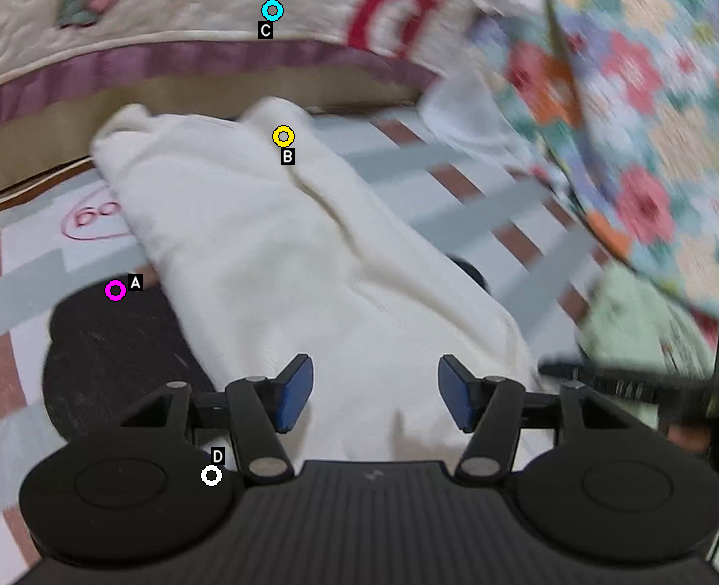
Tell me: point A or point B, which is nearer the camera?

Point A.

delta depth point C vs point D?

26.4 centimeters.

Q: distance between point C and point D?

45.5 centimeters.

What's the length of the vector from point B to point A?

22.0 centimeters.

